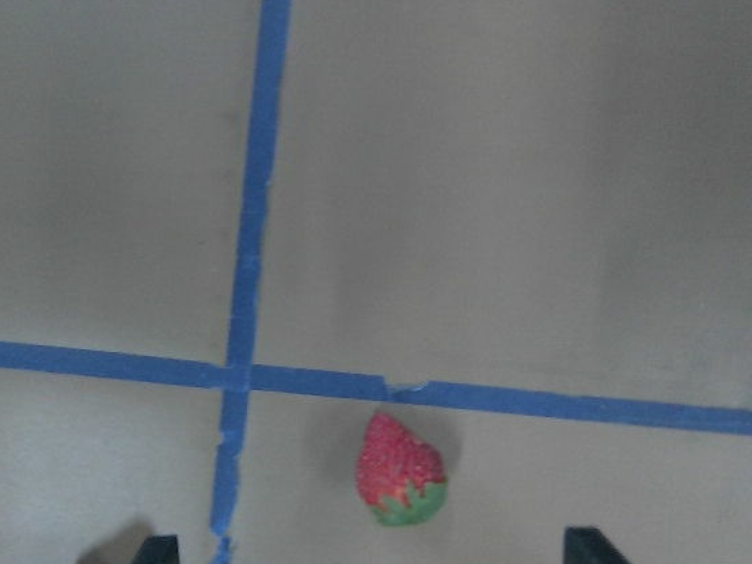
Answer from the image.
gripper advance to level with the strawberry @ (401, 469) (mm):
50
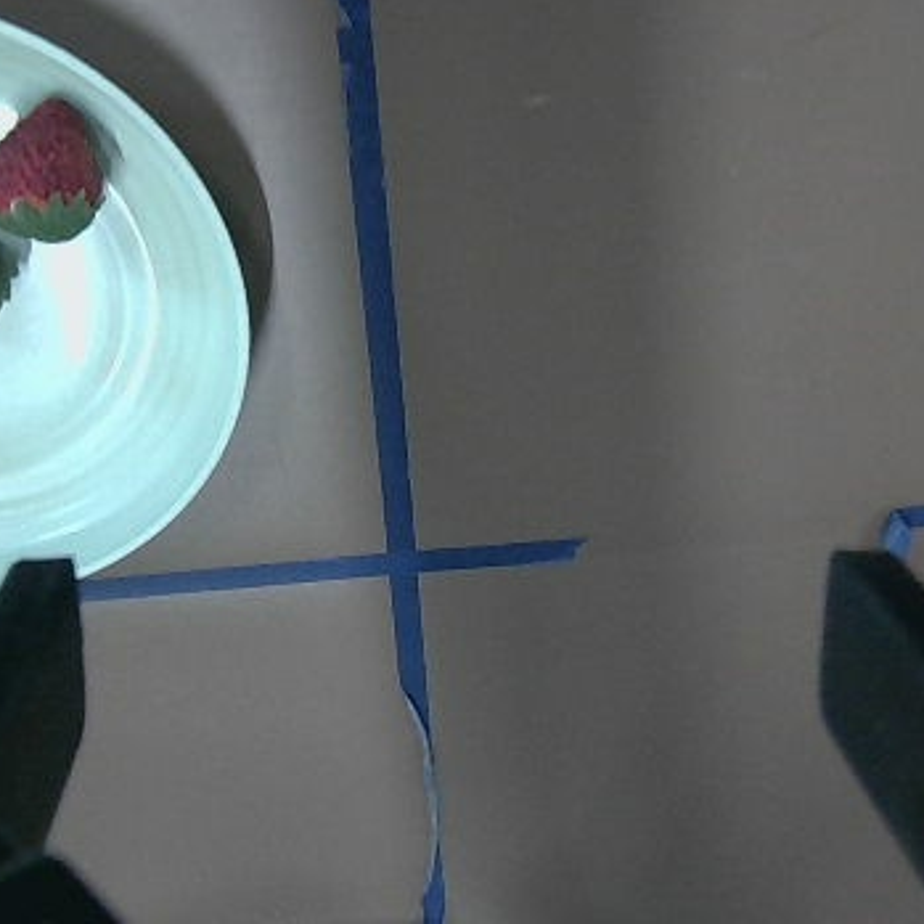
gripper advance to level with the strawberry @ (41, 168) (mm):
173
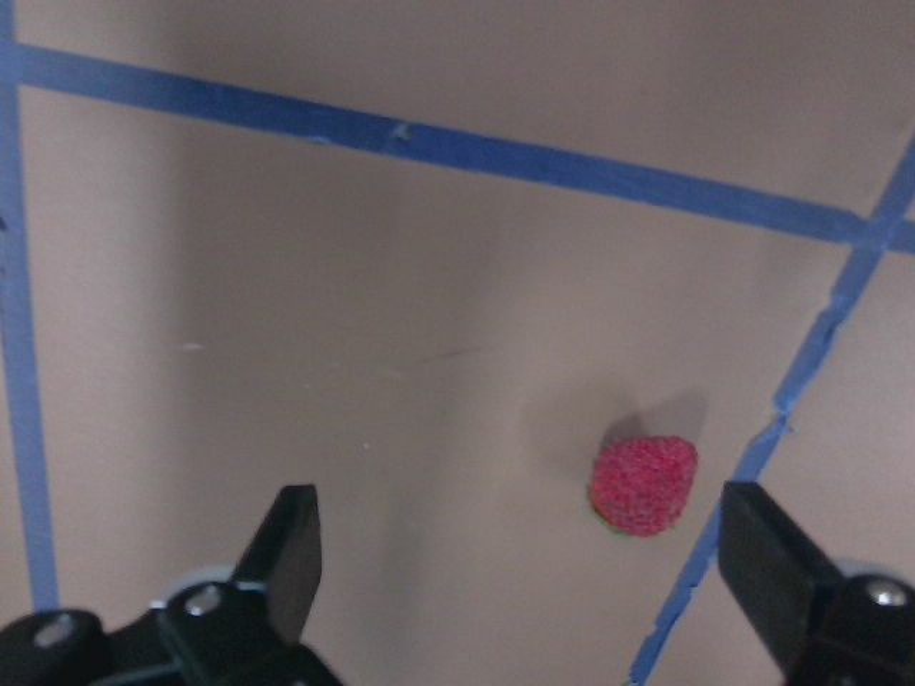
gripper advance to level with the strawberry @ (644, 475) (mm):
41
